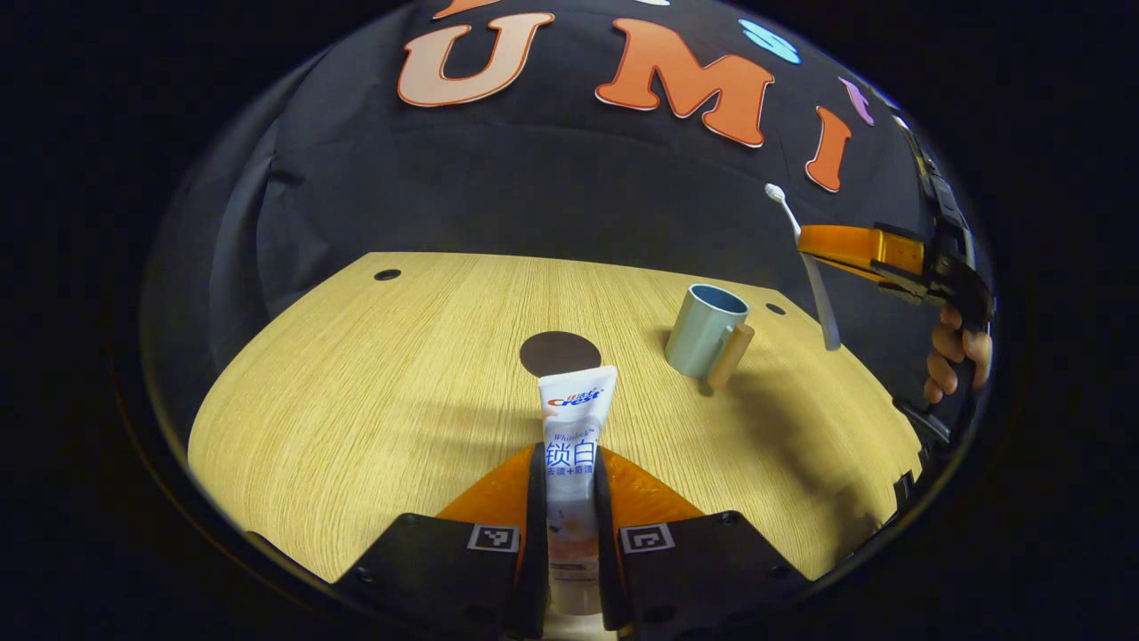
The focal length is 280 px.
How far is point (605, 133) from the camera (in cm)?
42.8
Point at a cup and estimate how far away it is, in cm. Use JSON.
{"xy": [709, 330], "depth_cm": 30.1}
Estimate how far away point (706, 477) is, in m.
0.215
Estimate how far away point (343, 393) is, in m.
0.241
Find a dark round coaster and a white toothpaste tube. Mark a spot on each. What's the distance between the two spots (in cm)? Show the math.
Dark round coaster: pixel (559, 352), depth ≈ 36.2 cm
White toothpaste tube: pixel (579, 390), depth ≈ 13.9 cm
Gap across the image ≈ 1.7 cm
Depth gap = 36.2 - 13.9 = 22.3 cm
Distance = √(gap across the image² + depth gap²) = √(1.7² + 22.3²) = 22.4 cm
